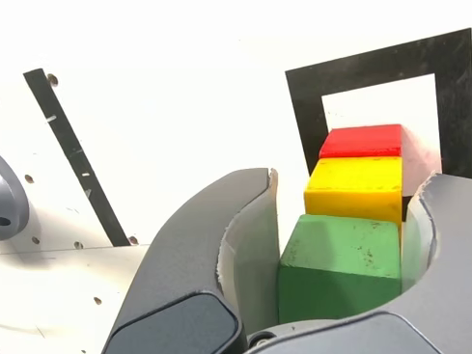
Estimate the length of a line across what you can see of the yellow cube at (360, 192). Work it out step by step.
Actual size ~ 3.6 cm
Opposite edges: (304, 192), (401, 193)
Apparent size = sqrt((401 - 304)**2 + (193 - 192)**2) = 97 px
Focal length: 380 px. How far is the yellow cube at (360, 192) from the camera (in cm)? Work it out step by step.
Depth = focal length * actual size / apparent size = 380 * 3.6 / 97 = 14.1 cm
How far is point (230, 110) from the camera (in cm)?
23.9
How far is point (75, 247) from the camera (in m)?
0.346
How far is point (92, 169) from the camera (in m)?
0.295
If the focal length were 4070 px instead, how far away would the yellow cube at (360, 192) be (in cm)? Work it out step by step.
Depth = focal length * actual size / apparent size = 4070 * 3.6 / 97 = 151.1 cm
